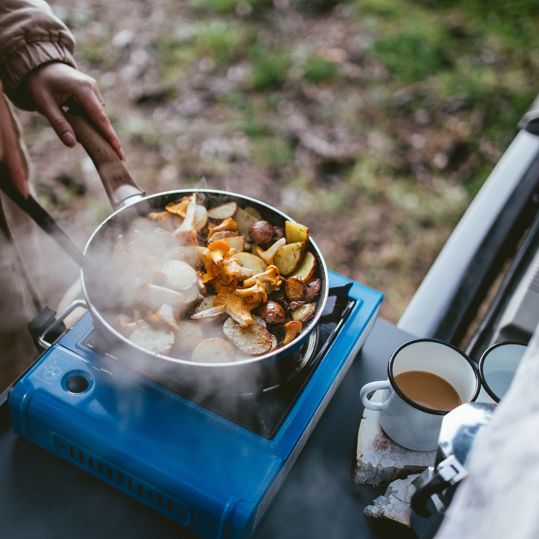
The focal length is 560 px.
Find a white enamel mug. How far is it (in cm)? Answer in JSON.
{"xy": [412, 413], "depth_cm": 49.6}
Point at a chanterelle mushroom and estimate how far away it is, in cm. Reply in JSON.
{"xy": [188, 225], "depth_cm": 56.7}
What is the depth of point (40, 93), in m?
0.619
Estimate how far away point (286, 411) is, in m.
0.500
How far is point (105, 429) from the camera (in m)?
0.486
